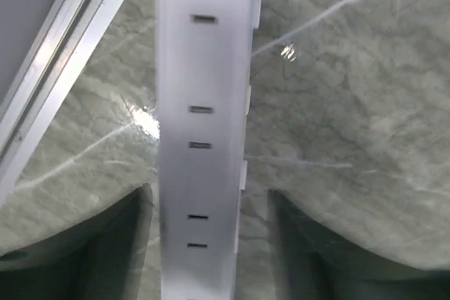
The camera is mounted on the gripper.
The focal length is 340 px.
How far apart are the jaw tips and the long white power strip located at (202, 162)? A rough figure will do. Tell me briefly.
That's about 29 mm.
